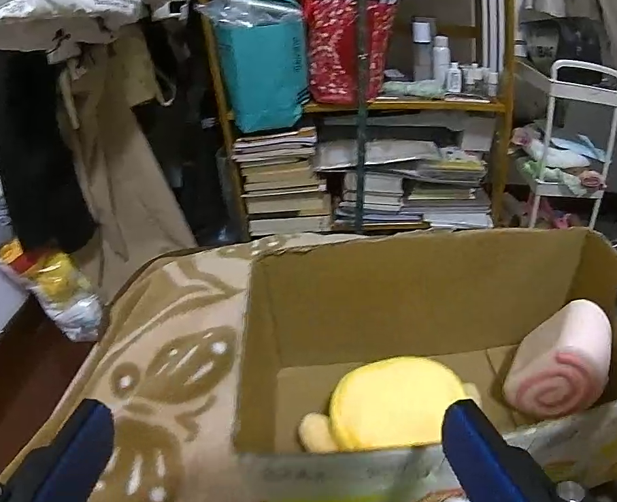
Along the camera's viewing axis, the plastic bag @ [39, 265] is 83.4 cm out.
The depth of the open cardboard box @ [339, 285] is 27.2 cm.
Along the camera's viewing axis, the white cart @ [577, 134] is 94.7 cm out.
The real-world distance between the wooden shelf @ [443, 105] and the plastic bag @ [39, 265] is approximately 100.9 cm.
